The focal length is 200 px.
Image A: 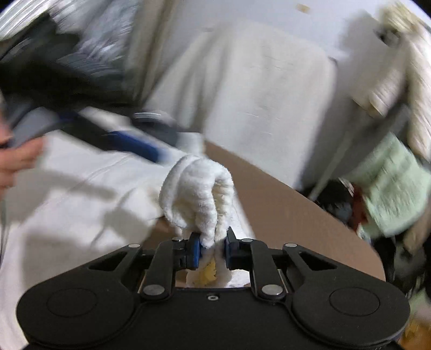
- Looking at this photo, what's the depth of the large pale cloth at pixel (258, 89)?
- 735 millimeters
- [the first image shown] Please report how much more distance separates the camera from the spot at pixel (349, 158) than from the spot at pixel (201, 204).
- 693 millimeters
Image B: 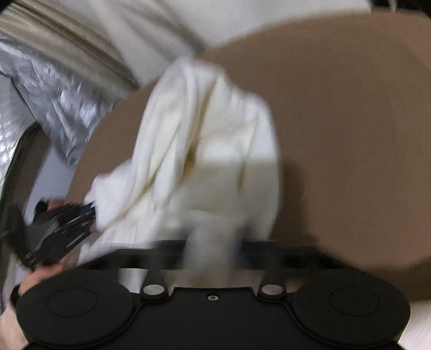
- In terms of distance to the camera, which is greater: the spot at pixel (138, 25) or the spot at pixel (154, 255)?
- the spot at pixel (138, 25)
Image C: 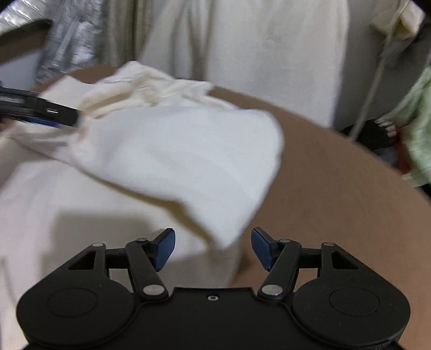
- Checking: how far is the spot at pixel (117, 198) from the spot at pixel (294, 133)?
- 337 millimeters
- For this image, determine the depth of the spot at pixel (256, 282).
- 168 millimeters
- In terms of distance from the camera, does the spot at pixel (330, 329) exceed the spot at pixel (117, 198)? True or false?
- false
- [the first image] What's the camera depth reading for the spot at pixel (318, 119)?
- 793 millimeters
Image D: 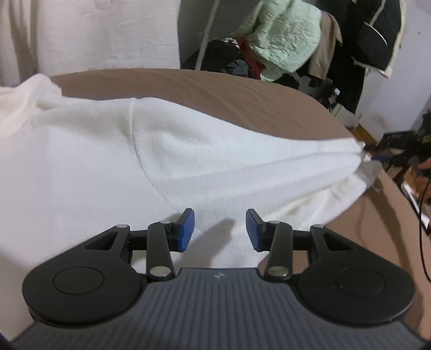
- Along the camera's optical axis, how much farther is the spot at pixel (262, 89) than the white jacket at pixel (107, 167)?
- 278 millimeters
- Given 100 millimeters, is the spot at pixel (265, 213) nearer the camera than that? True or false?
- false
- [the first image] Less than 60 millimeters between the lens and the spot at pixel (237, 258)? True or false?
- false
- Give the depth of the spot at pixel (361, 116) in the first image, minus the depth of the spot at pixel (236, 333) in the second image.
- 650 millimeters
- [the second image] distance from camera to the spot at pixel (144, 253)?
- 82 millimeters
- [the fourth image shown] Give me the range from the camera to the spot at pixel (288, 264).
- 67 millimeters
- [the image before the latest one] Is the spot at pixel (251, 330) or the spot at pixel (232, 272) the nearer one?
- the spot at pixel (251, 330)
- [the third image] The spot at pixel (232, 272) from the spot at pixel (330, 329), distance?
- 138 millimeters
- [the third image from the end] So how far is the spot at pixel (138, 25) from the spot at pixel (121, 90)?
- 468 millimeters
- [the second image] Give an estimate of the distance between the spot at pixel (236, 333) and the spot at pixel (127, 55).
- 824 millimeters
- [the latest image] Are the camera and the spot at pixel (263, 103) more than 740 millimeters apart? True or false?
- false
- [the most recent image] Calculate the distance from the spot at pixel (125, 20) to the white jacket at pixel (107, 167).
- 470 millimeters
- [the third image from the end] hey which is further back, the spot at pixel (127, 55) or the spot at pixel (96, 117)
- the spot at pixel (96, 117)
